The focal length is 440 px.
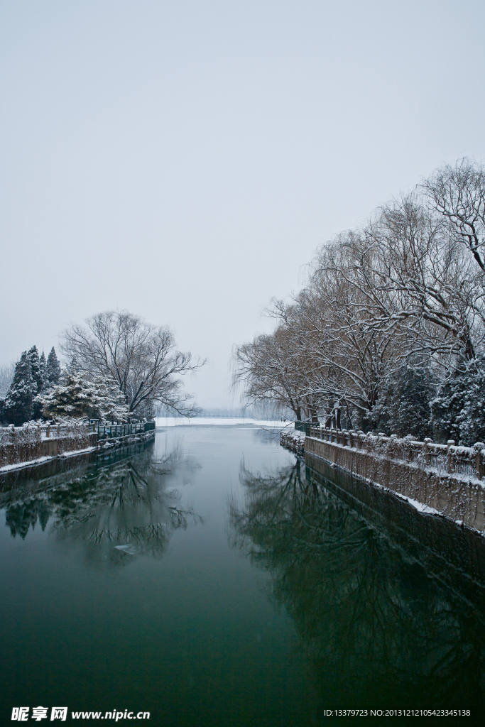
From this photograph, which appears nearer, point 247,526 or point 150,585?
point 150,585

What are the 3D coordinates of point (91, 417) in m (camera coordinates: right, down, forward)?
(-9.46, 3.35, 27.61)

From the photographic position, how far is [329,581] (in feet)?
19.0

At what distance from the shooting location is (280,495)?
39.8 feet

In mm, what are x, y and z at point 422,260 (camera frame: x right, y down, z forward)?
(5540, -3186, 13609)

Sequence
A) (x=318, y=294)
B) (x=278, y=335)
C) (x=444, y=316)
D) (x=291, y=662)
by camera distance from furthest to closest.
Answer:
1. (x=278, y=335)
2. (x=318, y=294)
3. (x=444, y=316)
4. (x=291, y=662)

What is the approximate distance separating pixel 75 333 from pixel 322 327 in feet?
81.0

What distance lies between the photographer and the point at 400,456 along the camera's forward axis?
11078 millimetres

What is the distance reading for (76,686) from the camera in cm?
344

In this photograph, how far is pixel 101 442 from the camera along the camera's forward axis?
26.7 metres

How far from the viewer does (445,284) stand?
1380cm

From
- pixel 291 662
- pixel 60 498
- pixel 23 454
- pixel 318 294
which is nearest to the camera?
pixel 291 662

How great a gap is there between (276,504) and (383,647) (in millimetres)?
6904

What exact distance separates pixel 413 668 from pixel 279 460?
59.3ft

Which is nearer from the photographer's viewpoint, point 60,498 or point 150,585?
point 150,585

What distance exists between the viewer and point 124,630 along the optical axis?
436 centimetres

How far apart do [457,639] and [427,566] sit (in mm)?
2017

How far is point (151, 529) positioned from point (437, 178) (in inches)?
488

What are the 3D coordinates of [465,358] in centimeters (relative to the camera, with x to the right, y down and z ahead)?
(616, -13, 1220)

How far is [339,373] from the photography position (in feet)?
69.5

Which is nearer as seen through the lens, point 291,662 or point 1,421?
point 291,662

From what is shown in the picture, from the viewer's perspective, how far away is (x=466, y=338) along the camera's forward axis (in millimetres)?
12133

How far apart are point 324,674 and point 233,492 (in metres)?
8.63
